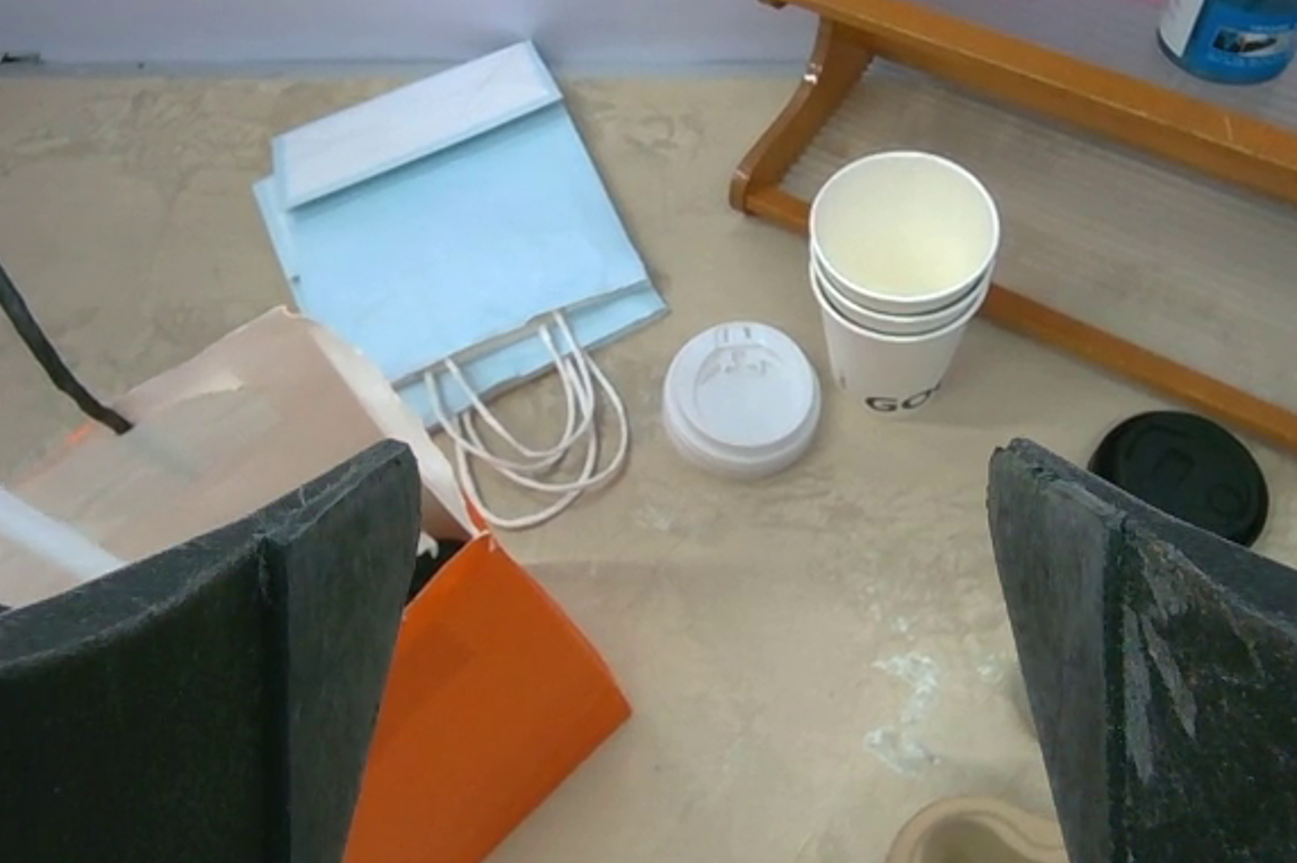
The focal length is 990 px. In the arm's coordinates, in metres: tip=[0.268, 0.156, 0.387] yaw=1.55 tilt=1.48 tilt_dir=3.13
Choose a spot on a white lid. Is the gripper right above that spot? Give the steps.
White lid: at (739, 389)
Spot straight below the gripper: (798, 832)
Offset right in the picture ~ -0.021 m
Offset up in the picture ~ 0.223 m
Picture right, in the arm's axes = (cos(yaw), sin(yaw)) = (cos(1.55), sin(1.55)) = (0.021, 1.000)
Picture up, in the arm's axes = (-sin(yaw), cos(yaw)) = (-1.000, 0.021)
Move = offset right * picture right + offset up * picture up = -0.021 * (0.021, 1.000) + 0.223 * (-1.000, 0.021) = (-0.223, -0.016) m
Goal = tip + move = (0.268, 0.156) + (-0.223, -0.016) = (0.045, 0.140) m
Distance to move = sqrt((-0.223)**2 + (-0.016)**2) = 0.224 m
Lined up (within 0.02 m)? 0.224 >= 0.02, so no
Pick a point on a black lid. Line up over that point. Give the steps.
Black lid: at (1173, 457)
Spot straight below the gripper: (798, 832)
Offset right in the picture ~ 0.206 m
Offset up in the picture ~ 0.170 m
Picture right, in the arm's axes = (cos(yaw), sin(yaw)) = (cos(1.55), sin(1.55)) = (0.021, 1.000)
Picture up, in the arm's axes = (-sin(yaw), cos(yaw)) = (-1.000, 0.021)
Move = offset right * picture right + offset up * picture up = 0.206 * (0.021, 1.000) + 0.170 * (-1.000, 0.021) = (-0.166, 0.210) m
Goal = tip + move = (0.268, 0.156) + (-0.166, 0.210) = (0.102, 0.366) m
Distance to move = sqrt((-0.166)**2 + 0.210**2) = 0.268 m
Lined up to begin with (within 0.02 m)? 0.268 >= 0.02, so no
